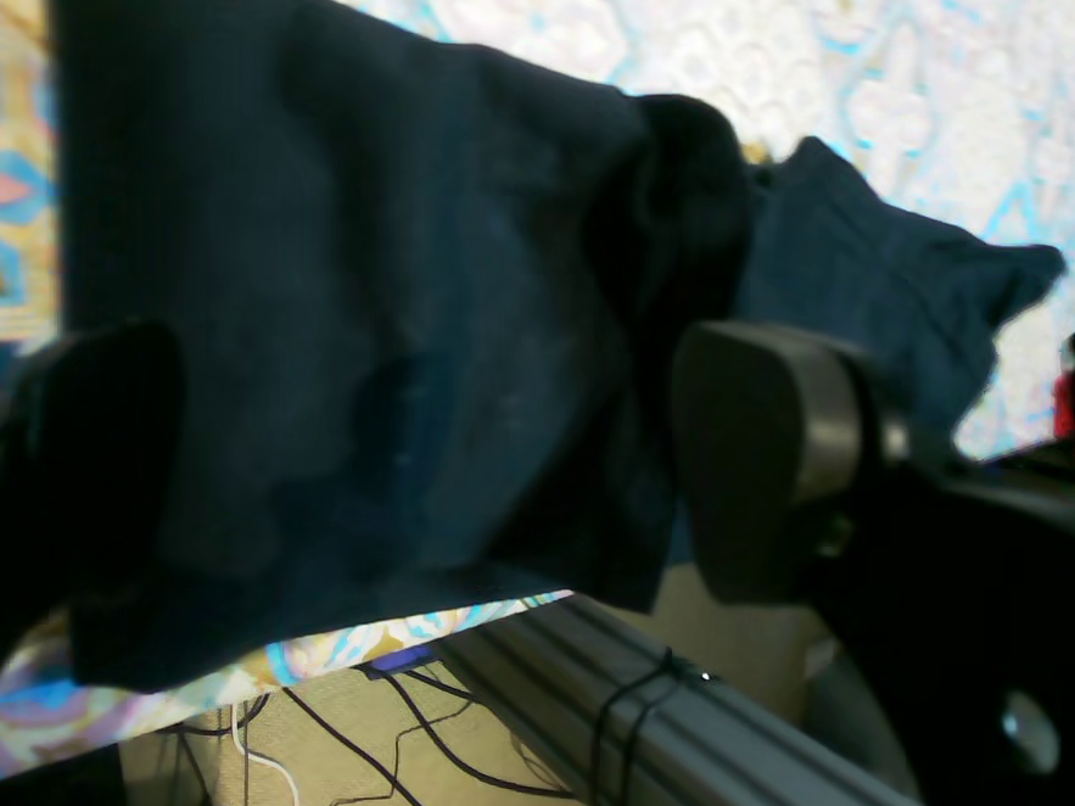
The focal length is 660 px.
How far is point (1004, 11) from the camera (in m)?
0.404
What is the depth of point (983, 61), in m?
0.401
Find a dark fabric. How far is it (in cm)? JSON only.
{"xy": [424, 231], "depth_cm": 17.0}
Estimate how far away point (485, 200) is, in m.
0.177
